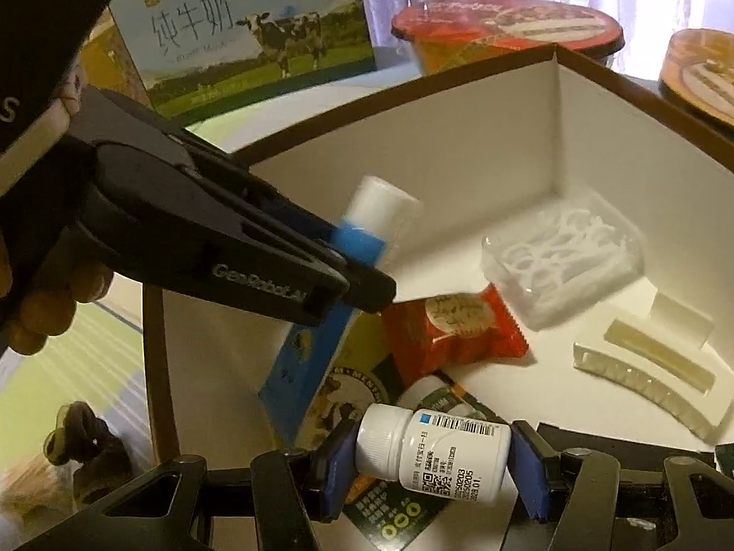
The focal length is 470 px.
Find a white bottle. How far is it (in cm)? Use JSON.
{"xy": [443, 455], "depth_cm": 12.2}
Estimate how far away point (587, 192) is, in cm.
28.6
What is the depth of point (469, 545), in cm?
19.4
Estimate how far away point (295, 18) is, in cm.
41.7
